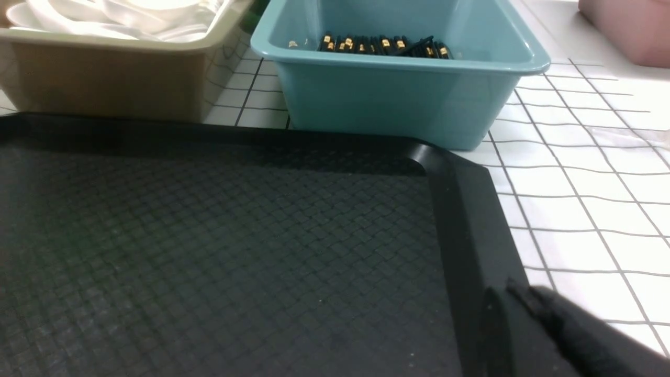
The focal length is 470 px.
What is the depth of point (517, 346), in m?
0.088
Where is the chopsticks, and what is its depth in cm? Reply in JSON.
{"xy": [382, 44], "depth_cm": 62.5}
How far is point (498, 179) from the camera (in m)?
0.411
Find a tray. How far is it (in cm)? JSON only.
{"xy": [466, 209], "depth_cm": 33.4}
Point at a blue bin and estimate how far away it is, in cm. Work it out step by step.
Location: (387, 99)
Endpoints: (279, 75), (524, 75)
Size in pixels = 524 − 279 = 245 px
Physical size ≈ 19.3 cm
Depth = focal length × physical size ÷ size in pixels = 470 × 19.3 ÷ 245 = 37.0 cm
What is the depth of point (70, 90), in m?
0.410
